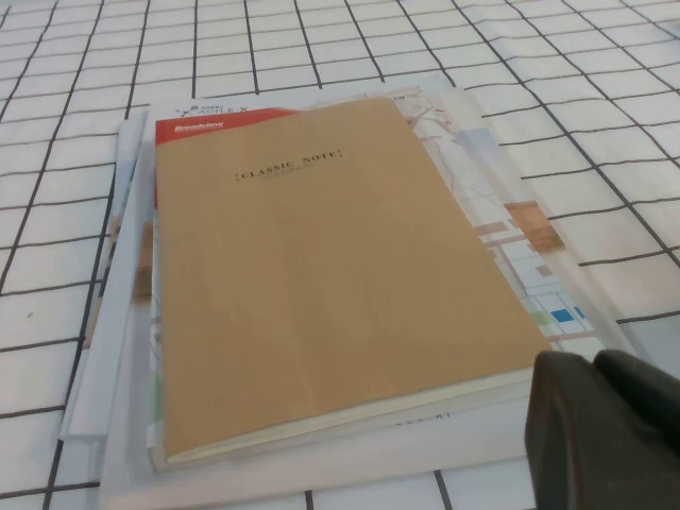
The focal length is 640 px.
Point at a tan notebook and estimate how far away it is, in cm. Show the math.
Pixel: (320, 276)
Edge pixels: (162, 286), (496, 266)
Size in the image = sqrt((496 - 162)**2 + (286 - 266)**2) = 335 px
True size ~ 14.3 cm
Distance from the camera = focal length * true size / size in the image = 640 * 14.3 / 335 = 27.3 cm
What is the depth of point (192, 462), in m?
0.225
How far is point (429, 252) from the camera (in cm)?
27.9
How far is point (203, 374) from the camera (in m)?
0.240
